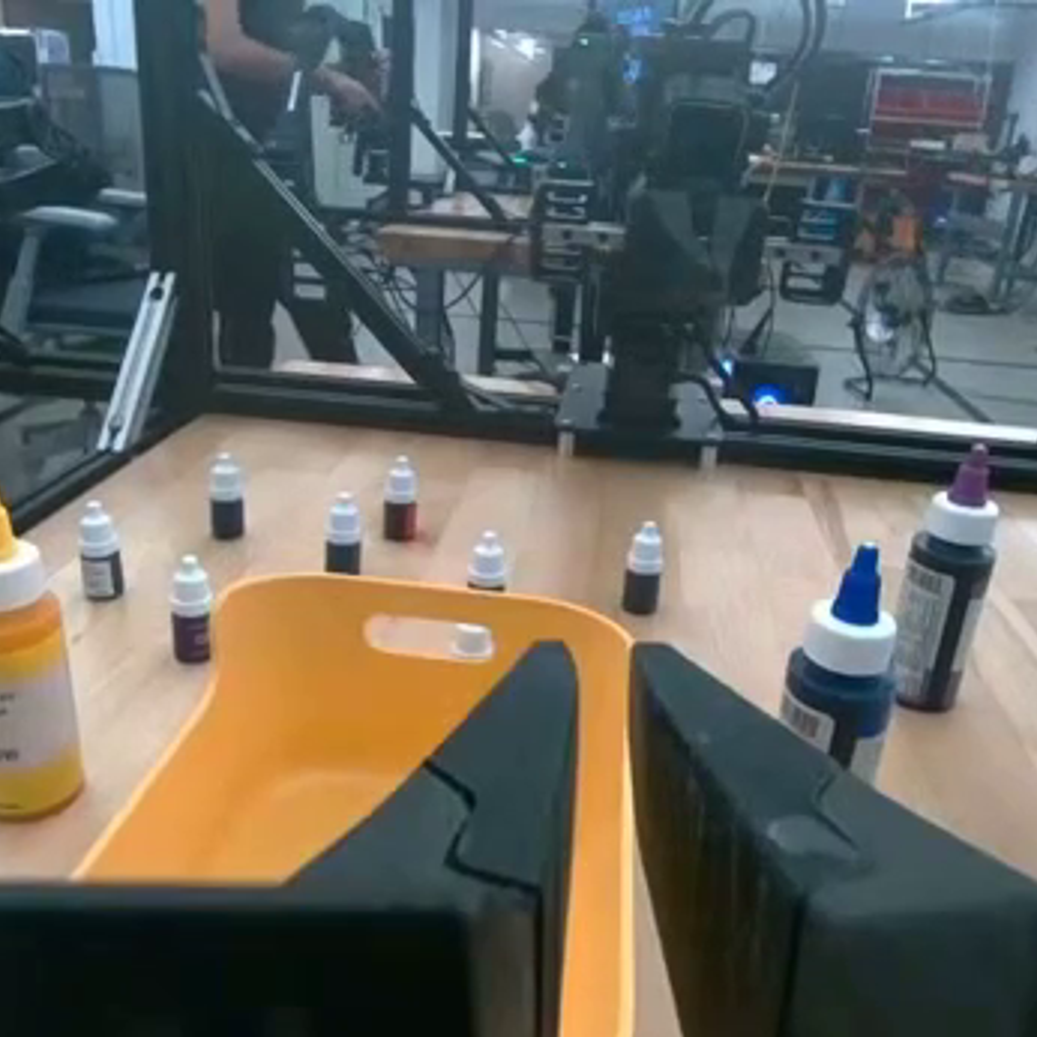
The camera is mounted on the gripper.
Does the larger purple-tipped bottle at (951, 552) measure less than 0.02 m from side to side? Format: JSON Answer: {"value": false}
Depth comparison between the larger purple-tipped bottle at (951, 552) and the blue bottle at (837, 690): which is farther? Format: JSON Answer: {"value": "larger purple-tipped bottle"}
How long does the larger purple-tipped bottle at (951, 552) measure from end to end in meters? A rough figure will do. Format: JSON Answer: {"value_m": 0.12}
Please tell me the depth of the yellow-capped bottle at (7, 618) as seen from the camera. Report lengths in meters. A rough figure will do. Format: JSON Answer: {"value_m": 0.31}
